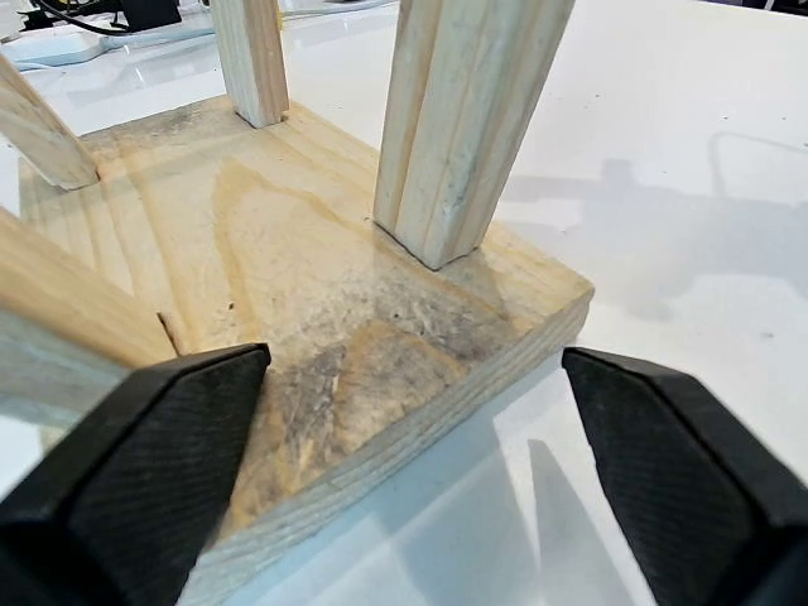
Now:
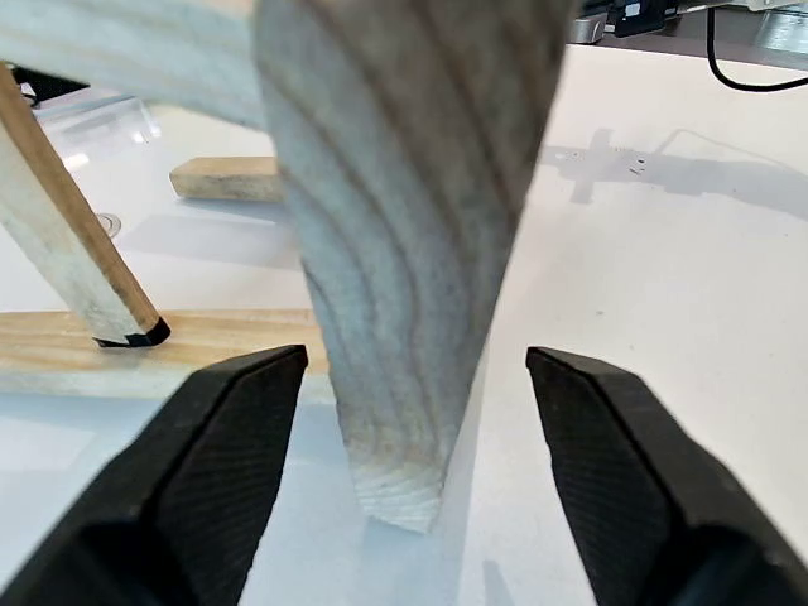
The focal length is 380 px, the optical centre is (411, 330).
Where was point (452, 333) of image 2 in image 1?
moved
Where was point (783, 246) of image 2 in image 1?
out of view
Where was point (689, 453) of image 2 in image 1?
on the gripper
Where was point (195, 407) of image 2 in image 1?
on the gripper
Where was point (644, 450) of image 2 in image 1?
on the gripper
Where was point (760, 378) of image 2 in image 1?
out of view
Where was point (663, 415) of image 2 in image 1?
on the gripper
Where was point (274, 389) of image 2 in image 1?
on the gripper
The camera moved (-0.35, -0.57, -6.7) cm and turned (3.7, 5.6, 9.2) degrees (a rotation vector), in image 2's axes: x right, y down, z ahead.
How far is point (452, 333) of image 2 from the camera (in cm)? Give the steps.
In image 1: it moved, so can't triangulate
Depth ≈ 7.5 cm
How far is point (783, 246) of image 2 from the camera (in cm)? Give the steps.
In image 1: out of view, so can't triangulate
Depth ≈ 22.3 cm
